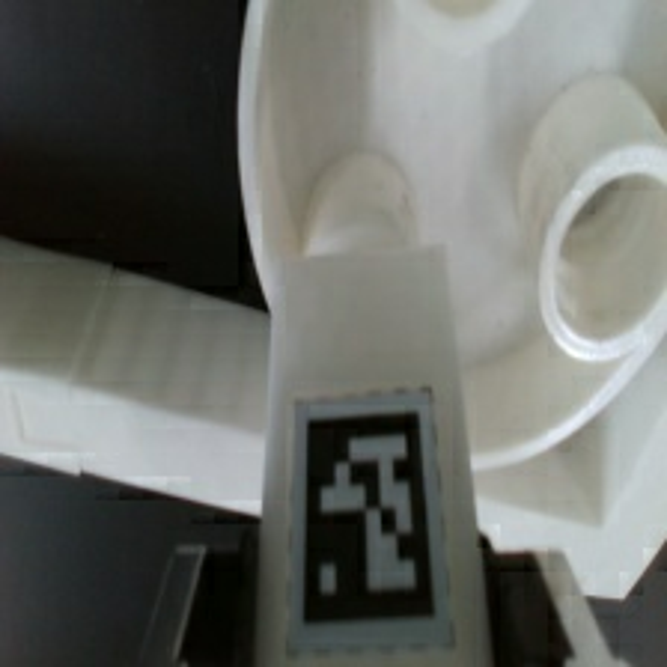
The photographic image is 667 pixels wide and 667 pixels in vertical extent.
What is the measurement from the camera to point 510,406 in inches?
5.24

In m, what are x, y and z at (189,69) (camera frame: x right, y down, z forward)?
(-0.039, -0.038, 0.123)

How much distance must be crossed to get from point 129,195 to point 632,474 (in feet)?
0.489

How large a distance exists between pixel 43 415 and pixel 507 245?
0.426 ft

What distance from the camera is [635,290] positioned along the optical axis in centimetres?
11.3

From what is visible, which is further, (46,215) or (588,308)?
(46,215)

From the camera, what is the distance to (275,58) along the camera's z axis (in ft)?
0.365

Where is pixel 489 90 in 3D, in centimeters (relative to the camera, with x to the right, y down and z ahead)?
(3.7, -3.2, 11.4)

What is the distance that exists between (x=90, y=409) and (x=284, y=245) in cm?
6.0

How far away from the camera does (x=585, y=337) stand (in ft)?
0.366

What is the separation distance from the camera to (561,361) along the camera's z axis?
0.422 feet

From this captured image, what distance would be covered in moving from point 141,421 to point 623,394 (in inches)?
5.28

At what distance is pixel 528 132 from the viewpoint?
0.117 m

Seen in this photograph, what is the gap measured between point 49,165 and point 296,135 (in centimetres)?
7.4

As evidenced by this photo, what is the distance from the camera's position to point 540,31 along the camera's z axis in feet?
0.354

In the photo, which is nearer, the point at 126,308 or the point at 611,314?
the point at 611,314

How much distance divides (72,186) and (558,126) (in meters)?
0.130

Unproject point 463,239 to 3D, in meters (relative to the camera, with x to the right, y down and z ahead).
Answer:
(0.034, -0.014, 0.129)

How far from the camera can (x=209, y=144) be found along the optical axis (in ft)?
0.429

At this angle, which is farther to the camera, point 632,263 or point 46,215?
point 46,215

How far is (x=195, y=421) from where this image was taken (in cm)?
12.9
